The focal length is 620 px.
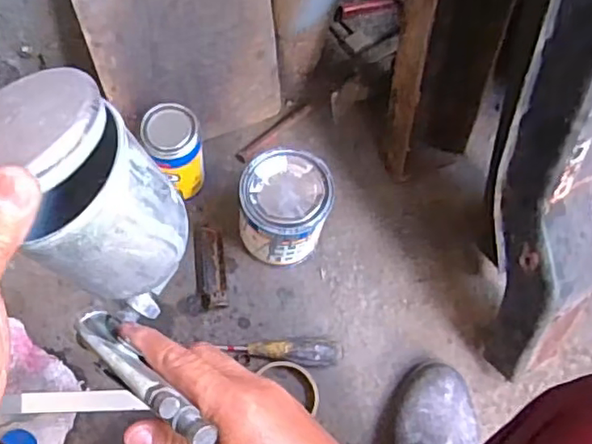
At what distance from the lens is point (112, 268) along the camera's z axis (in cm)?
28.1

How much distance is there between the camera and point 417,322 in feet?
2.632

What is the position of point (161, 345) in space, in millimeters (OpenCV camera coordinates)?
(-72, 66, 319)

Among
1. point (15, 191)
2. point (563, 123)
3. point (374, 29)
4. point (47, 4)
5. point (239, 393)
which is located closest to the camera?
point (15, 191)

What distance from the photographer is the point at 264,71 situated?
0.822 metres

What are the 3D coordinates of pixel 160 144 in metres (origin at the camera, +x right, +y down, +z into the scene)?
(-0.160, -0.091, 0.714)

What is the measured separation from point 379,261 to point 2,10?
0.564 m

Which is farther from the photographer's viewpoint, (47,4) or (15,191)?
(47,4)

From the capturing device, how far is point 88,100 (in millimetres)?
245

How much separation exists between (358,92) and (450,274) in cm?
26.8

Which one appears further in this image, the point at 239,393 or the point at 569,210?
the point at 569,210

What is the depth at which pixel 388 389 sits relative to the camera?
763 millimetres

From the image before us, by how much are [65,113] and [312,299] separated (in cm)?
58.4

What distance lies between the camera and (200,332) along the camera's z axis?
0.763 meters

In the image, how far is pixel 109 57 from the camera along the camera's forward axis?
0.720 m

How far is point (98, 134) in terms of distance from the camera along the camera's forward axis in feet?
0.812

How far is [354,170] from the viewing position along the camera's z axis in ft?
2.932

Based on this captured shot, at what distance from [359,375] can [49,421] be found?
0.379 metres

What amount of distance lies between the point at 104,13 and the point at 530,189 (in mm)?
483

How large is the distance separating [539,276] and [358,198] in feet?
0.897

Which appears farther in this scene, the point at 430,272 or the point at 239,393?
the point at 430,272

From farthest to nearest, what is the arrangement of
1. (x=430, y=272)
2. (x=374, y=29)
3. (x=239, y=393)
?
(x=374, y=29) → (x=430, y=272) → (x=239, y=393)

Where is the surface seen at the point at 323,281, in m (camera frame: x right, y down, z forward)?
(0.033, 0.078, 0.806)
